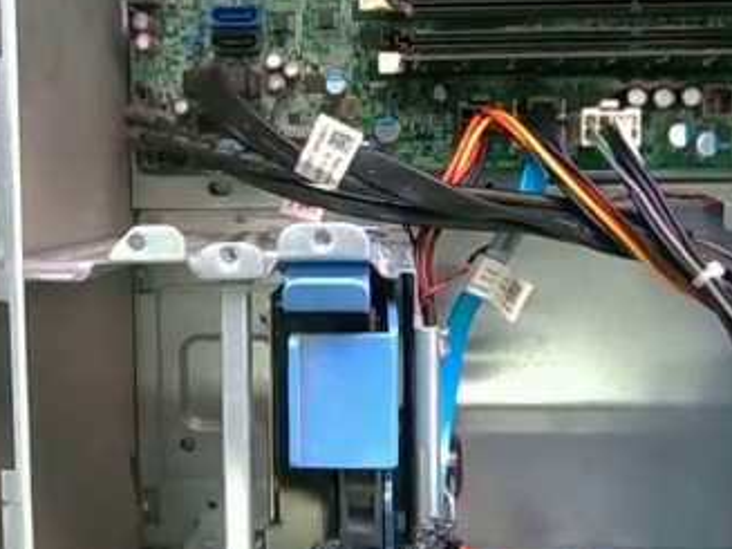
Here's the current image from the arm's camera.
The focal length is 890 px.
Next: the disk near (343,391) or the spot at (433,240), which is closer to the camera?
the disk near (343,391)
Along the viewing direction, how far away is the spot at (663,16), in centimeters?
29.2cm
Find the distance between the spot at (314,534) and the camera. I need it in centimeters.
17.9cm
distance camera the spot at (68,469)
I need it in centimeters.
24.6cm
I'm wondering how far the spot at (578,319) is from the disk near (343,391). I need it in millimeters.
178mm
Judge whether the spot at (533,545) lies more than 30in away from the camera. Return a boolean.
false
